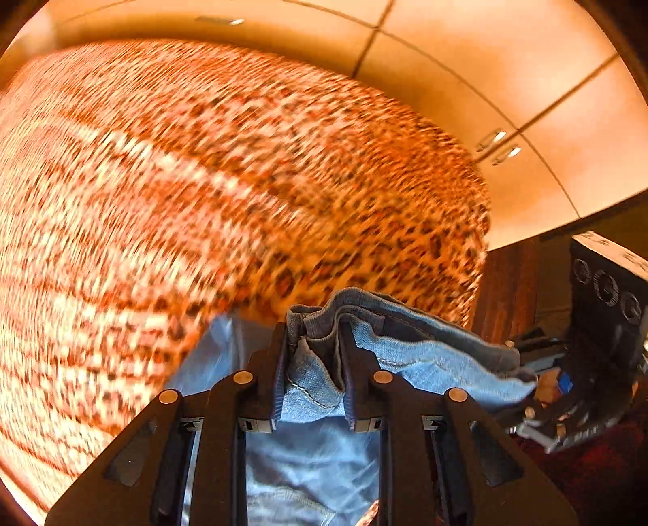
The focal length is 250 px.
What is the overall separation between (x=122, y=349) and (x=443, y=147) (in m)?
0.436

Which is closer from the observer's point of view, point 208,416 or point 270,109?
point 208,416

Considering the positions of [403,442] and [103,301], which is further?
[103,301]

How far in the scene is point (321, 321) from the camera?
11.4 centimetres

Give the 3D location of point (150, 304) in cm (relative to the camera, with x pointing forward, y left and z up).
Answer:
(16.6, 13.0, -3.0)

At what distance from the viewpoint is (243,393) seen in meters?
0.067

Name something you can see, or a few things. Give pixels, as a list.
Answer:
- pants [409, 356]
- cabinet doors [466, 89]

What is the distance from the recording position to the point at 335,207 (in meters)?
0.222

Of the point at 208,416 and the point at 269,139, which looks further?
the point at 269,139

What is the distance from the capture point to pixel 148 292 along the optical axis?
0.168 metres

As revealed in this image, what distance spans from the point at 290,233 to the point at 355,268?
0.207ft

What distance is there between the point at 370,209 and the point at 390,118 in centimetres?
14.9

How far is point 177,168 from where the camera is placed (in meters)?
0.192

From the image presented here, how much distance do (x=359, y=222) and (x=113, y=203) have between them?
236mm

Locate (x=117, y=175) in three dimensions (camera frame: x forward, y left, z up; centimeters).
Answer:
(17.6, 19.2, 8.9)

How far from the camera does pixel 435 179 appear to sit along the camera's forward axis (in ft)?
0.879

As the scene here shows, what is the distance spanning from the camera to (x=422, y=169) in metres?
0.265

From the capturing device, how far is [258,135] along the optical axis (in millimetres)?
218
